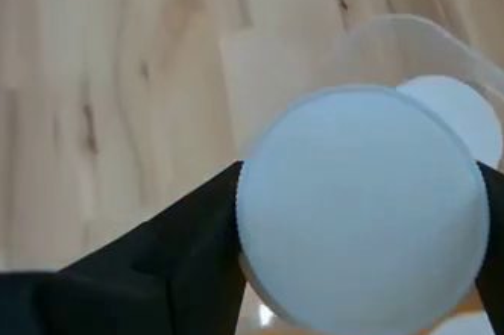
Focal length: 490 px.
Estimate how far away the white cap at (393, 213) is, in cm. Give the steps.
Real span ≈ 4.4 cm
Edges: (237, 213), (488, 213)
Span in pixels = 488 − 237 = 251 px
Distance from the camera = focal length × real span / span in pixels = 490 × 4.4 / 251 = 8.6 cm
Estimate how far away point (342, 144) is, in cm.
9.0
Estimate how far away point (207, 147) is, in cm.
26.0
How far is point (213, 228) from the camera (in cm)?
7.6
